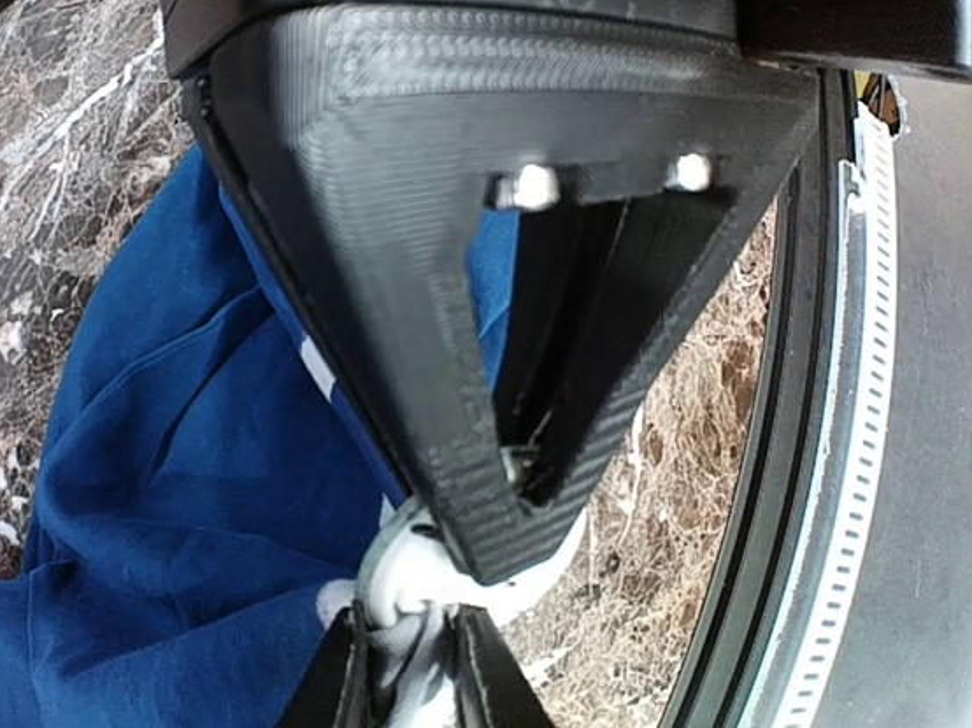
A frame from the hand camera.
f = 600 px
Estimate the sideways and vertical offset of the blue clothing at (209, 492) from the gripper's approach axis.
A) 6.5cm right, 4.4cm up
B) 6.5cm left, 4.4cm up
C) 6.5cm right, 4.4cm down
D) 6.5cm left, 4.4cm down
D) 6.5cm left, 4.4cm down
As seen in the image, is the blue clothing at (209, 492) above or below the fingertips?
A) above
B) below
A) above
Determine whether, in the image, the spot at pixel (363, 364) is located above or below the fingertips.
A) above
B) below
A) above
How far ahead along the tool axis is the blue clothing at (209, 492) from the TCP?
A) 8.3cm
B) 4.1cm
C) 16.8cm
A) 8.3cm
